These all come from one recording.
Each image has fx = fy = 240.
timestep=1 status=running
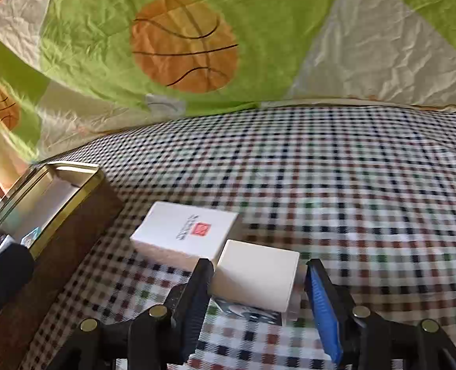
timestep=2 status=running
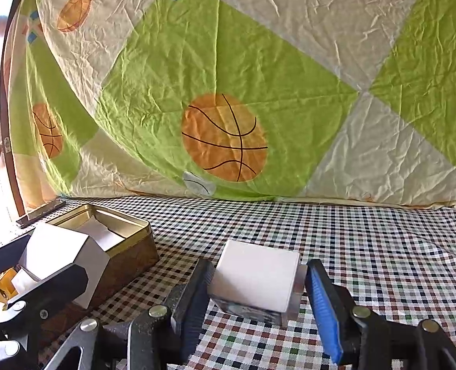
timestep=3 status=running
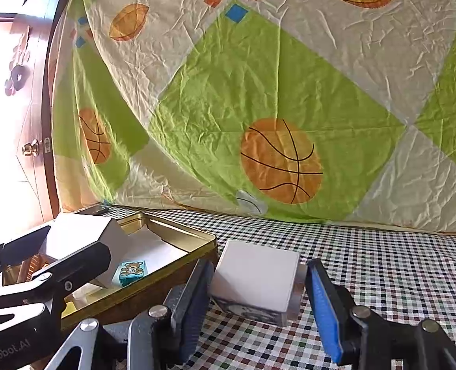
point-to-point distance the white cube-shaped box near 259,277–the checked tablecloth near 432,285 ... 291 mm
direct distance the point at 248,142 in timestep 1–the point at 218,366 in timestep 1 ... 240 mm
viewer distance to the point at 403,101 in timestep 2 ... 307 mm
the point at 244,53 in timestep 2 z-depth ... 357 mm
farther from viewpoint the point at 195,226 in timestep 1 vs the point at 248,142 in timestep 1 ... the point at 248,142 in timestep 1
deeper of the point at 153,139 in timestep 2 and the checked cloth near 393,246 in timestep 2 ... the point at 153,139 in timestep 2
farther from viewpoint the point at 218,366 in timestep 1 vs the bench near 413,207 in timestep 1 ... the bench near 413,207 in timestep 1
